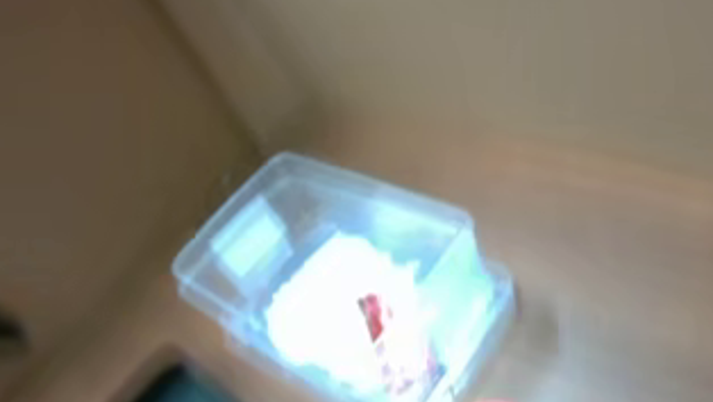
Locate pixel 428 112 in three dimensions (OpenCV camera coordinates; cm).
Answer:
(9.4, -11.3, 94.0)

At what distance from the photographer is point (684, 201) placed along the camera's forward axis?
2.205 feet

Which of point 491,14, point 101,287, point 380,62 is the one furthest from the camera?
point 101,287

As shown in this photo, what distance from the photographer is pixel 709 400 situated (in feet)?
1.749

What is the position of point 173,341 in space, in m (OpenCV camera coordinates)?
(-0.206, 0.164, 0.897)

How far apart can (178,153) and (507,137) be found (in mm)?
453

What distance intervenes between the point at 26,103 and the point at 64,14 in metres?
0.111

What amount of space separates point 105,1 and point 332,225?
1.268ft

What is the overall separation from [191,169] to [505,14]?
1.747ft

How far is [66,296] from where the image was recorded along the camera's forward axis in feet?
3.223

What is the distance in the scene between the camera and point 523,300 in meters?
0.688

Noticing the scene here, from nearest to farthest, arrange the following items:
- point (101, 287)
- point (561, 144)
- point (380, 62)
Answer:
point (561, 144) → point (380, 62) → point (101, 287)

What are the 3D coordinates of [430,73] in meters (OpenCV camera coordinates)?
(0.089, -0.149, 0.864)

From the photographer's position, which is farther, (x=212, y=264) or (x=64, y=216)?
(x=64, y=216)

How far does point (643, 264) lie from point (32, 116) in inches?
27.57

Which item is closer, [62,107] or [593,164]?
[593,164]

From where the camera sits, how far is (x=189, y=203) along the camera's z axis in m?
1.072

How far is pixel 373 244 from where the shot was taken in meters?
0.828

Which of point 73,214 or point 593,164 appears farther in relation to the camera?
point 73,214

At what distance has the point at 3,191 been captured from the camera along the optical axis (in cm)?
91.1

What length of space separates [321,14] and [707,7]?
0.515m

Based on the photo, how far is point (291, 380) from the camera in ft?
2.512

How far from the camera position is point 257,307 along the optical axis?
83.5cm
